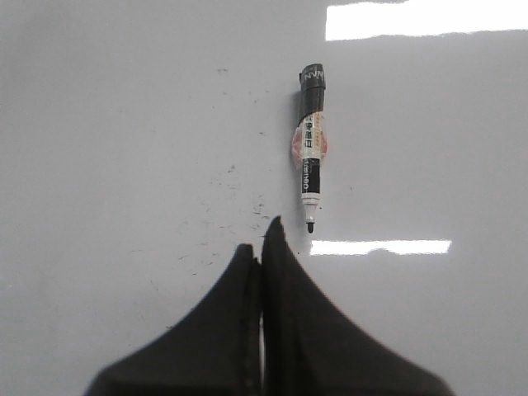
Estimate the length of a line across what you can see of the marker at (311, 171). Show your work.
Actual size ≈ 13.5 cm
Opposite edges: (311, 64), (311, 232)
Apparent size = 232 − 64 = 168 px
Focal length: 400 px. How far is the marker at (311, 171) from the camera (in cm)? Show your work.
Depth = focal length × actual size ÷ apparent size = 400 × 13.5 ÷ 168 = 32.1 cm
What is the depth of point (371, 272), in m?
0.32
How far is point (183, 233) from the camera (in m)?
0.33
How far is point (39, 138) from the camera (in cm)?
35.6
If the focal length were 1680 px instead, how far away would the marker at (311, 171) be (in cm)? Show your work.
Depth = focal length × actual size ÷ apparent size = 1680 × 13.5 ÷ 168 = 135.0 cm
